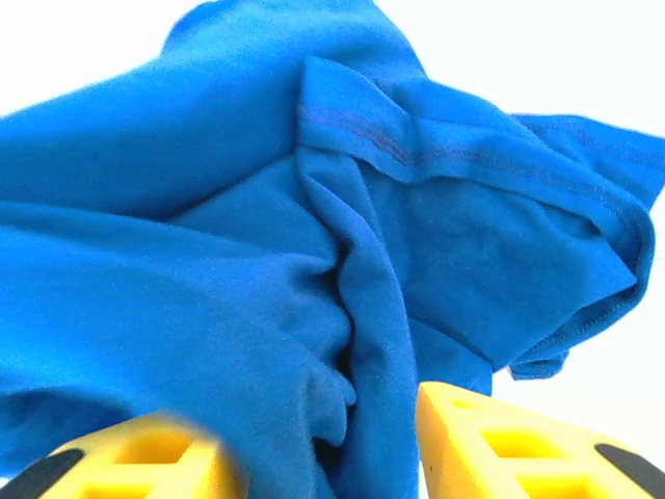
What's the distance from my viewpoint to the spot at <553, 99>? It's 25.6 cm away.
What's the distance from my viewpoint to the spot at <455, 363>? It's 20.2 cm away.
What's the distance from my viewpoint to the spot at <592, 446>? It's 6.2 cm away.
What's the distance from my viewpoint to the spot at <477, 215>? It's 20.9 cm away.
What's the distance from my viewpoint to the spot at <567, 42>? It's 26.1 cm away.
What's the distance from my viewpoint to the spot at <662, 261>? It's 22.4 cm away.
